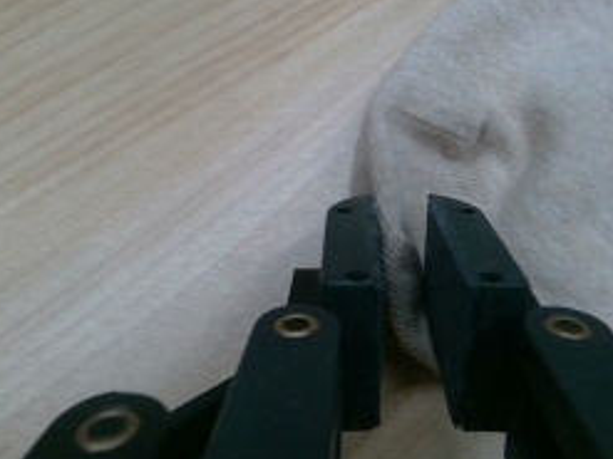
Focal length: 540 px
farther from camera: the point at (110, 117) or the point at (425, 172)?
the point at (110, 117)
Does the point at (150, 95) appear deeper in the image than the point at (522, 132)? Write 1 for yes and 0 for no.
1
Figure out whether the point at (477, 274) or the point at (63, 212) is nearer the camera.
the point at (477, 274)
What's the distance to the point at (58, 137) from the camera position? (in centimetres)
14.0 centimeters
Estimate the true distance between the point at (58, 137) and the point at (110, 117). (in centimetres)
1.4 centimeters
